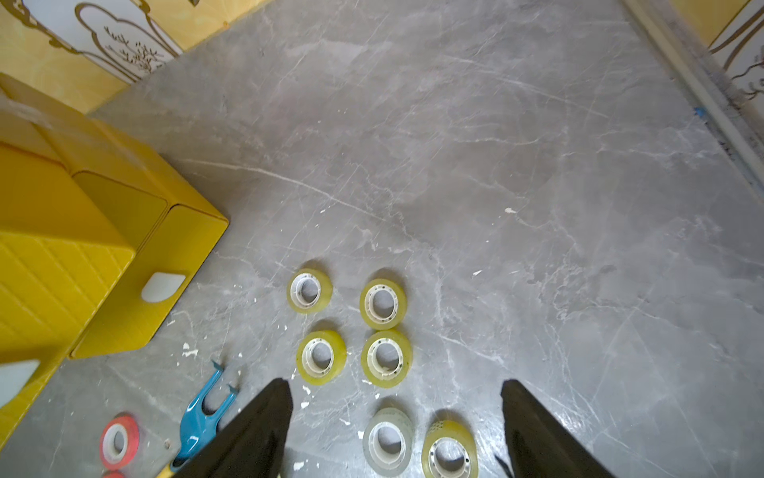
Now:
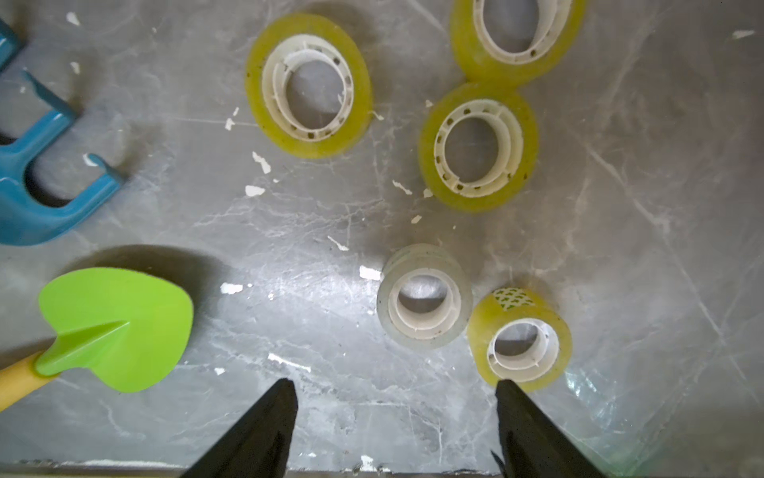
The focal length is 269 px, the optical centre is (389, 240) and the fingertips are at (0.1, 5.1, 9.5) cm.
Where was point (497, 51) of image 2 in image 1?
[380, 320]
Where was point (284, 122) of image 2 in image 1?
[311, 372]
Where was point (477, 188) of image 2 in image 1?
[393, 373]
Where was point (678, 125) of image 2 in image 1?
[474, 313]
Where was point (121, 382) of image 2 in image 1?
out of view
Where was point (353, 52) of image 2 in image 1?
[330, 338]
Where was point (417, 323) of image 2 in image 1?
[391, 459]
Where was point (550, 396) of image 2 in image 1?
out of view
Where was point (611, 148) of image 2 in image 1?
[450, 332]
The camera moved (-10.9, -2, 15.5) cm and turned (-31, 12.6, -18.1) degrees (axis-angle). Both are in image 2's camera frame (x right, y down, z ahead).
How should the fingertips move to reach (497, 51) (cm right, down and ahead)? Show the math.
Same point in image 1: (380, 320)
Lens distortion: small
With the camera's turn undone = (380, 320) rotated by (31, -12.6, 18.1) degrees = (317, 156)
Parallax in x = 317 − 497 = -180 px
Pixels from centre = 317 − 389 = -72 px
Depth = (focal length × move right − pixels from centre × move ahead) ÷ parallax = (269 × (-10.9) − (-72) × 15.5) ÷ (-180) = (-2932.1 − (-1116)) ÷ (-180) = -1816.1 ÷ (-180) = 10.1 cm
Right of the camera ≈ 4.0 cm
Down from the camera ≈ -6.6 cm
From the fingertips = (right, down, depth) − fingertips = (4.0, -6.6, 10.1) − (0.1, 5.1, 9.5) = (3.9, -11.7, 0.6) cm
Between the fingers? no
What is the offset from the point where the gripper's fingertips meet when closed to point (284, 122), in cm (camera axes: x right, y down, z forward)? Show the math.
Same point in image 1: (311, 372)
Lens distortion: small, but non-square pixels can throw off triangulation
Depth by eye ≈ 11.4 cm
Right of the camera ≈ -4.5 cm
Down from the camera ≈ -4.7 cm
From the fingertips = (right, down, depth) − fingertips = (-4.5, -4.7, 11.4) − (0.1, 5.1, 9.5) = (-4.6, -9.8, 1.9) cm
Between the fingers? no
